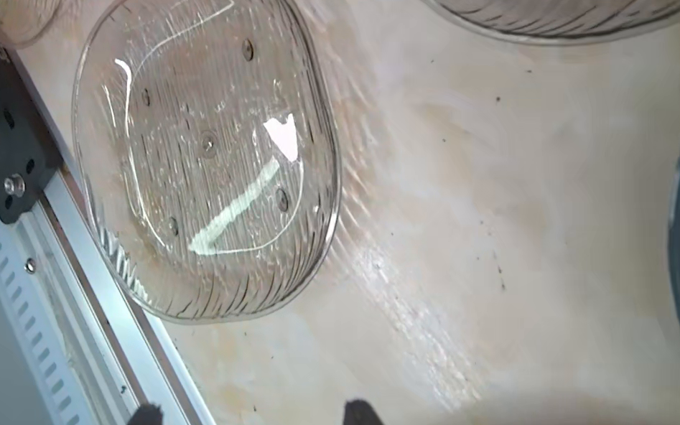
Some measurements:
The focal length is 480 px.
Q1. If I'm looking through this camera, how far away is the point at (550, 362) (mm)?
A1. 178 mm.

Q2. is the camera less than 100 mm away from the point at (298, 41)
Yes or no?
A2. no

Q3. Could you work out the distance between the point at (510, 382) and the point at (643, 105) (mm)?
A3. Approximately 92 mm.

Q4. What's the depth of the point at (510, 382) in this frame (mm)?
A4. 184 mm or so.

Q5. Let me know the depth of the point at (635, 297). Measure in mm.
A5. Roughly 165 mm.

